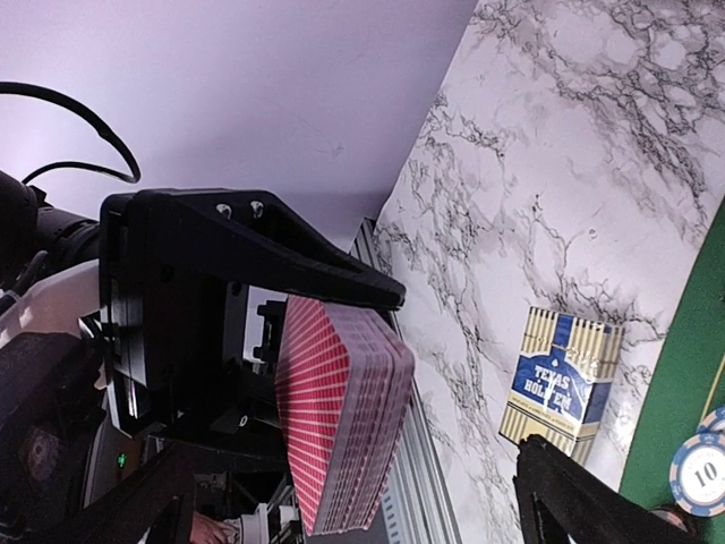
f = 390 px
Between point (546, 56) and point (68, 241), how far is it (cm)? Digits only.
Answer:
35.8
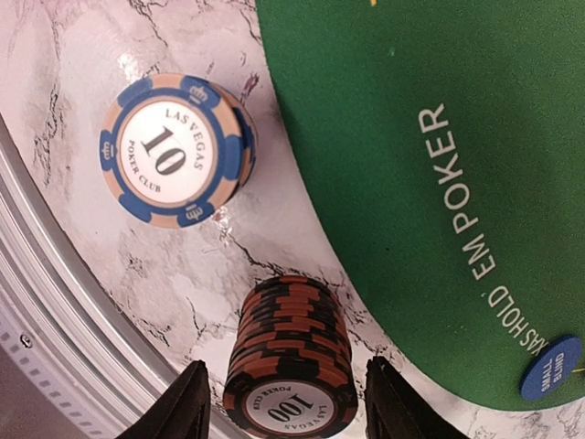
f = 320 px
Between point (78, 422) and point (404, 313), how far is it (cm)? Digits only.
Answer:
24.0
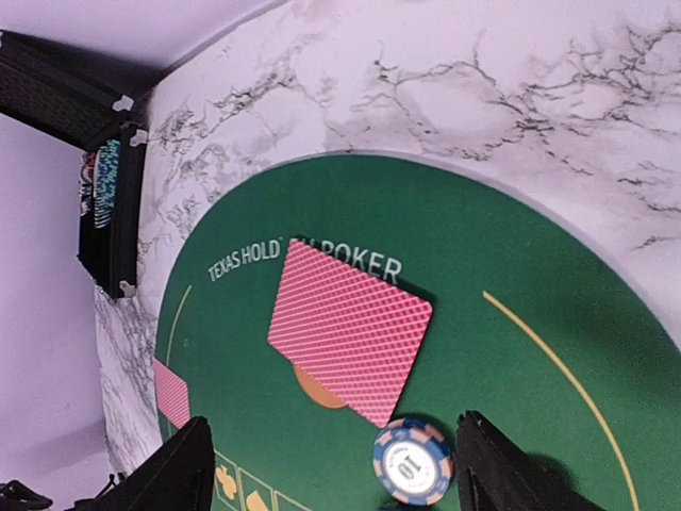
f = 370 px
Between point (558, 386) and point (421, 73), how far is it (cm)? Digits only.
Answer:
13.9
